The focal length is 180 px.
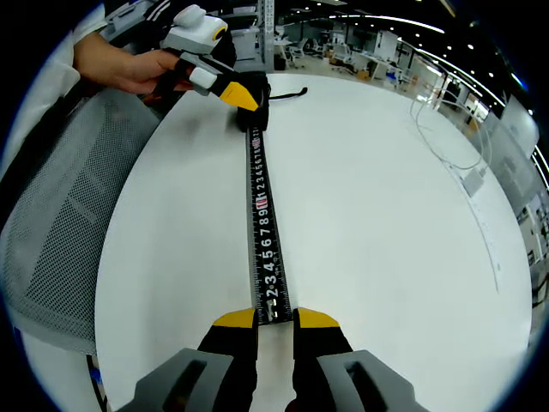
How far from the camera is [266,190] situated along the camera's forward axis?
0.173 meters

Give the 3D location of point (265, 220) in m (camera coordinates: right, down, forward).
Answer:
(-0.010, 0.002, 0.156)

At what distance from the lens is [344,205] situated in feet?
0.584

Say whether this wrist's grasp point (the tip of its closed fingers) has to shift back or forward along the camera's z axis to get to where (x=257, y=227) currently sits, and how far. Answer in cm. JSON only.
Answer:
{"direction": "forward", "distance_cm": 2.7}

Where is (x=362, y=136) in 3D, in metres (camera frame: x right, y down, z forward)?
(0.137, -0.131, 0.249)

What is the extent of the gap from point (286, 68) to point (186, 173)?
12.851 ft

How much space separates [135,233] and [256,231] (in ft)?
0.449

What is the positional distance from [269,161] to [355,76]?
13.889ft

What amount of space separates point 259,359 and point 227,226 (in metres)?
0.118

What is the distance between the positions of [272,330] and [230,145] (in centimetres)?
22.0

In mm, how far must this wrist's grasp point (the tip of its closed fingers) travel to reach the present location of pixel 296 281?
20

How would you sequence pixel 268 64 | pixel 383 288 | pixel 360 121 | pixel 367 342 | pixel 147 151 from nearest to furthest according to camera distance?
pixel 367 342 → pixel 383 288 → pixel 147 151 → pixel 360 121 → pixel 268 64

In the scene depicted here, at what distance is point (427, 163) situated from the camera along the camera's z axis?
0.234m

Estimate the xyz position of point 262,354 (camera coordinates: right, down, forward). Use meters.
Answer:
(-0.011, 0.101, 0.107)

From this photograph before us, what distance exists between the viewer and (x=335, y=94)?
347 mm

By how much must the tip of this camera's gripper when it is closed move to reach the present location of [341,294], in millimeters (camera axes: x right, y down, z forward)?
(49, 1, 8)

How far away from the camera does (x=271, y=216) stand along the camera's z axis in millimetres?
157

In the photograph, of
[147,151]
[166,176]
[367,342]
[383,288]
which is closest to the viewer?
[367,342]

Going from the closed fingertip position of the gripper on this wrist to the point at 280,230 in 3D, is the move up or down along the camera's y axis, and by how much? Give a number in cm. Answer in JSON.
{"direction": "up", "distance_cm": 5.1}

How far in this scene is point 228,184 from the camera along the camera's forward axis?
0.188m

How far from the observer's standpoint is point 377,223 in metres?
0.168

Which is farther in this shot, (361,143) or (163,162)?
(361,143)

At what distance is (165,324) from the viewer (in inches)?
4.43

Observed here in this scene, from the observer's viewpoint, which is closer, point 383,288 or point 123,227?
point 383,288

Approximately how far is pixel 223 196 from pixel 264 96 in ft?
0.498

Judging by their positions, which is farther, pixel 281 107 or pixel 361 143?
pixel 281 107

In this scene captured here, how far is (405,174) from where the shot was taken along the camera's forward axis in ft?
0.690
